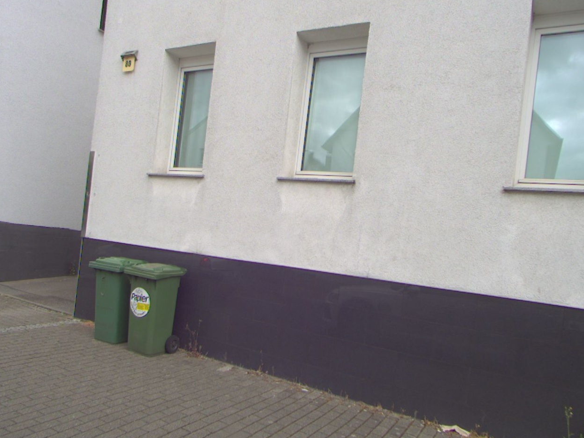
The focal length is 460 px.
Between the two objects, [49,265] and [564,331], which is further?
[49,265]

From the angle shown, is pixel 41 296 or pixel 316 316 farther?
pixel 41 296

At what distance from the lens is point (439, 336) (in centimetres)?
393

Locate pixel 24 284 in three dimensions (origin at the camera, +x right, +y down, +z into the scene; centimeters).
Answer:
(-480, 112, 804)

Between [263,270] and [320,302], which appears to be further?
[263,270]

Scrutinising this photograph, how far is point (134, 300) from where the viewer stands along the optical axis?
482 centimetres

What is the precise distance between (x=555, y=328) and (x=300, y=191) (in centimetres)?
245

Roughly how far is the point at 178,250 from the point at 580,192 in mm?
3944

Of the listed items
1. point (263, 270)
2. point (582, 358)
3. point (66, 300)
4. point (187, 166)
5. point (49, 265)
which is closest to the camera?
point (582, 358)

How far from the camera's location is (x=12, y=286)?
7.73 metres

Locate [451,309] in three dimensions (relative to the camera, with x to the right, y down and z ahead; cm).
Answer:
(132, 72, 387)

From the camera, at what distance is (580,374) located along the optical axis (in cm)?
345

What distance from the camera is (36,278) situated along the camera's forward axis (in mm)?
8547

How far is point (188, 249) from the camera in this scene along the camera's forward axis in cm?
525

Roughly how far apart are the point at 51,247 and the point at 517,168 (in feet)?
26.9

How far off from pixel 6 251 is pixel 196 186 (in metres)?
4.92

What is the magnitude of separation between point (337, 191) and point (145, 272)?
84.4 inches

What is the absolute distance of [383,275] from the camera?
4209 millimetres

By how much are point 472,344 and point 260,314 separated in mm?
2003

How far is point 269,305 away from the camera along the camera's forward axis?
15.3ft

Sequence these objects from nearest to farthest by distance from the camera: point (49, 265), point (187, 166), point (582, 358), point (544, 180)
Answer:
point (582, 358) < point (544, 180) < point (187, 166) < point (49, 265)

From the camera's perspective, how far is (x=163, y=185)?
5.54 metres

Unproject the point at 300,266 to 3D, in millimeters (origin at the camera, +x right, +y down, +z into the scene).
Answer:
(76, 456, 4596)
